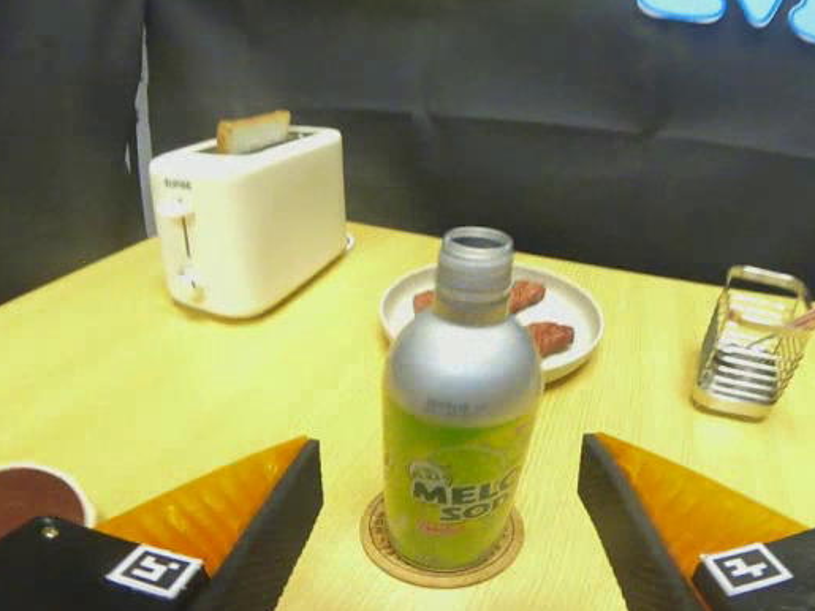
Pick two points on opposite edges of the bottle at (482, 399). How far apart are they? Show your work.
Actual size ≈ 5.3 cm
Edge pixels: (385, 398), (540, 400)
Size in the image = √((540 − 385)² + (400 − 398)²) = 155 px
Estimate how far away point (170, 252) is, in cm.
44.0
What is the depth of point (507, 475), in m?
0.184
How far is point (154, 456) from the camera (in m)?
0.277
